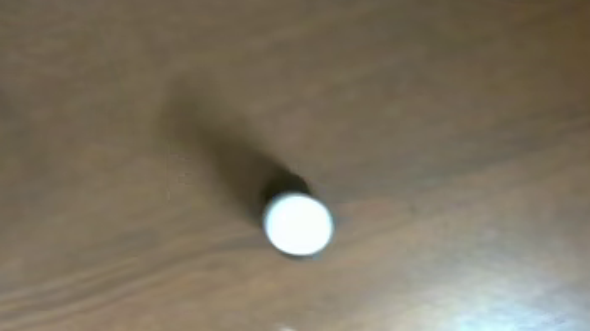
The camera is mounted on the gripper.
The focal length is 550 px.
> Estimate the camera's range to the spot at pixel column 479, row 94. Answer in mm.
392 millimeters
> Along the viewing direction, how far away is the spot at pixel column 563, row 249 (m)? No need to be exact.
0.39 meters
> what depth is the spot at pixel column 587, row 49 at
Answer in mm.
398 millimeters
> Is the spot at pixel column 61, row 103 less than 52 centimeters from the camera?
yes
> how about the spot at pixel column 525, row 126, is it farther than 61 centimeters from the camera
no
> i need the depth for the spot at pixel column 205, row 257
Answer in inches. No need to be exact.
15 inches
